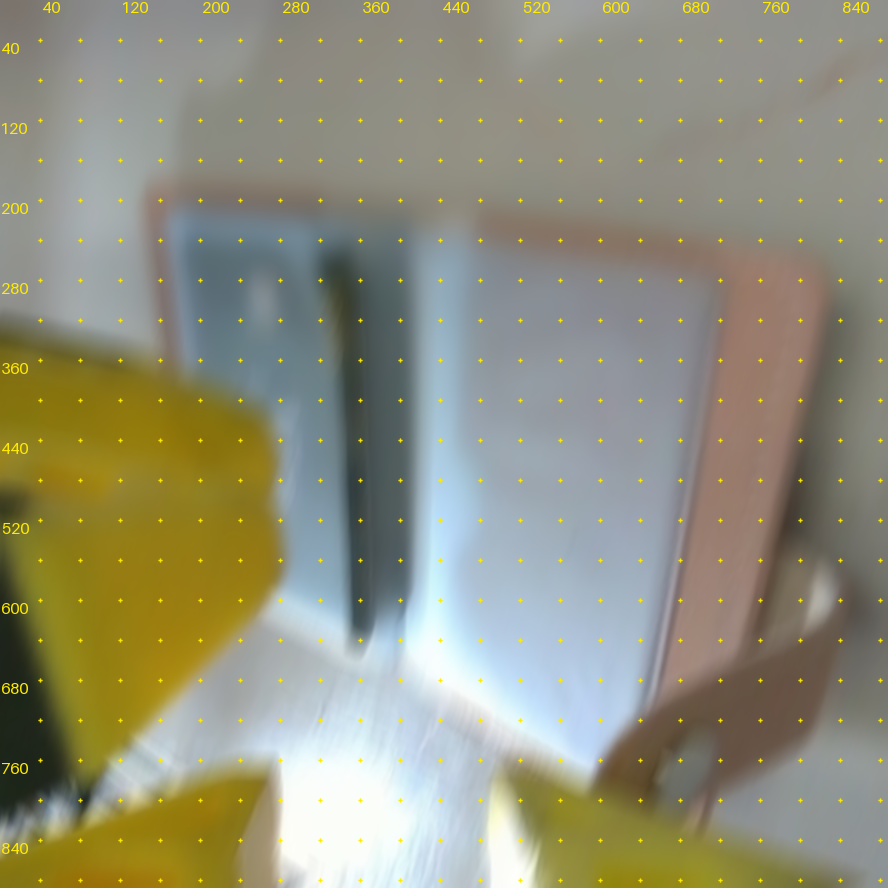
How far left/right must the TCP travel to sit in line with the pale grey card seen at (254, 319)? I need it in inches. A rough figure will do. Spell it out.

left: one inch

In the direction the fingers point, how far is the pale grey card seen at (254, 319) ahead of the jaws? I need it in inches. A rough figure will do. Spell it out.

four inches

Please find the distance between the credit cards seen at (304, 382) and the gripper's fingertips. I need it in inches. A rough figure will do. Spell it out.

four inches

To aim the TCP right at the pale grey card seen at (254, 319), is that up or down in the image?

up

